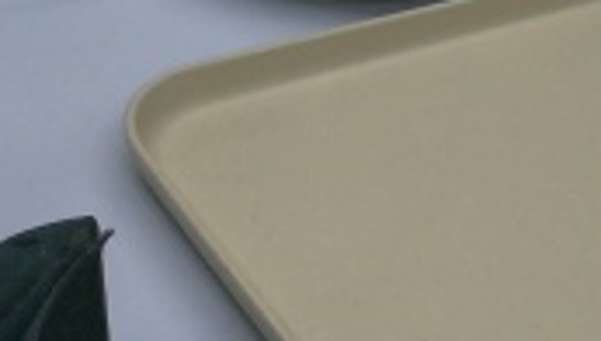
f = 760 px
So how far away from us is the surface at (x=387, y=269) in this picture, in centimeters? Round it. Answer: Around 20 cm
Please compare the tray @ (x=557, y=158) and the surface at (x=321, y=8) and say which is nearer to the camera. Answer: The tray @ (x=557, y=158)
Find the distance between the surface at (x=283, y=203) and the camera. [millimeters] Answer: Around 214 mm
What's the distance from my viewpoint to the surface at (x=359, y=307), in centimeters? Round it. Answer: Around 19 cm
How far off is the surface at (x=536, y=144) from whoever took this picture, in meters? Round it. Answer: Around 0.25 m
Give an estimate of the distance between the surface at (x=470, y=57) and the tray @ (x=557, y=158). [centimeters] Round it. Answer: Around 6 cm
